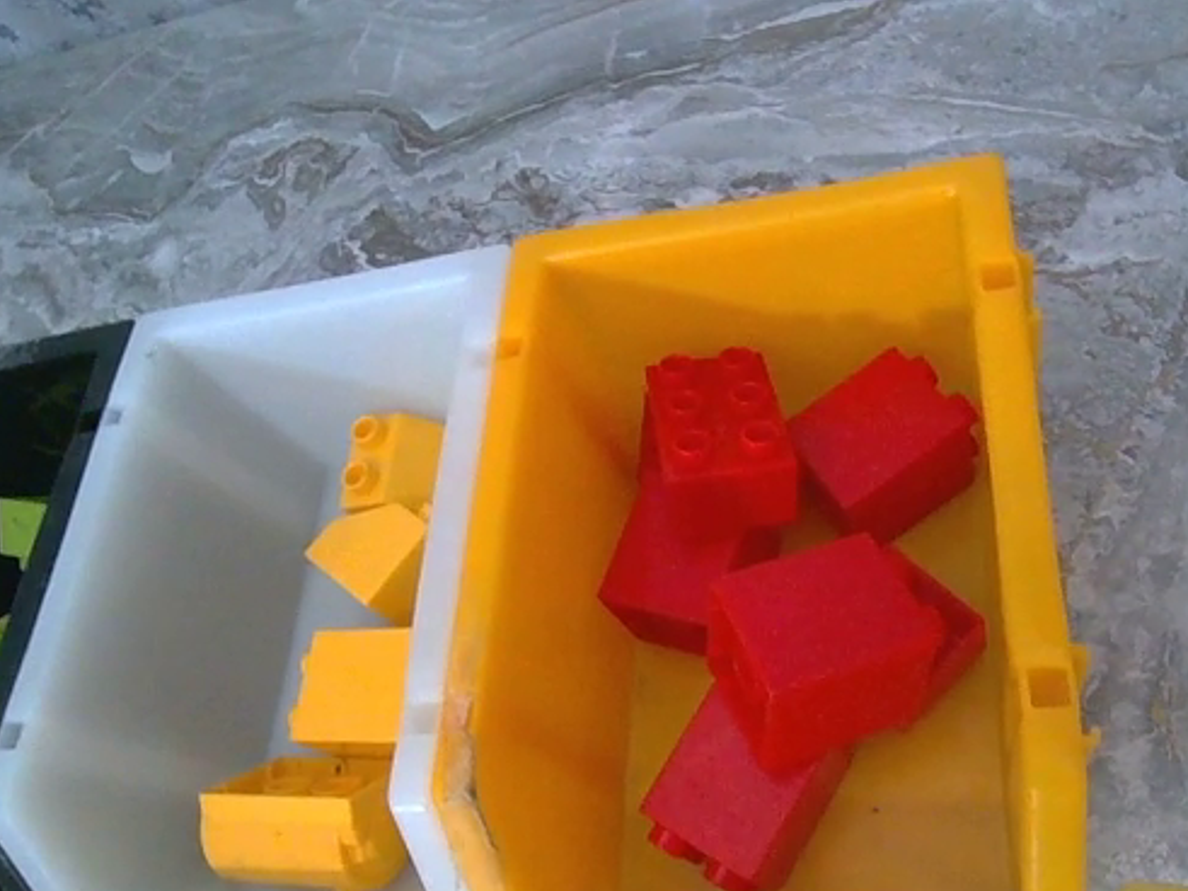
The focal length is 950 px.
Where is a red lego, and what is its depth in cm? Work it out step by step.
Position in the image: (889, 444)
Edge pixels: (818, 494), (958, 396)
Apparent span = sqrt((958 - 818)**2 + (494 - 396)**2) = 171 px
Actual span ~ 4.4 cm
Depth = focal length * actual span / apparent span = 950 * 4.4 / 171 = 24.4 cm
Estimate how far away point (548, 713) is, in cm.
21.4
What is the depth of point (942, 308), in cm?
23.9
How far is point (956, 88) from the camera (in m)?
0.320
